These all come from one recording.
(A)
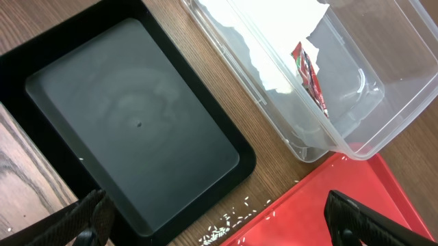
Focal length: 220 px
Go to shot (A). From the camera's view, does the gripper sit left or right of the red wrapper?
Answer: Left.
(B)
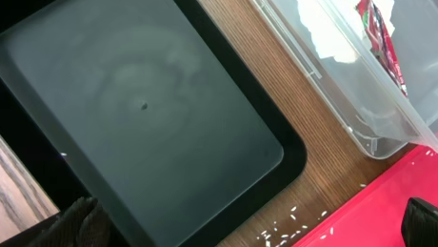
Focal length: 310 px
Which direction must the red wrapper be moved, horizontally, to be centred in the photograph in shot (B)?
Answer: Left.
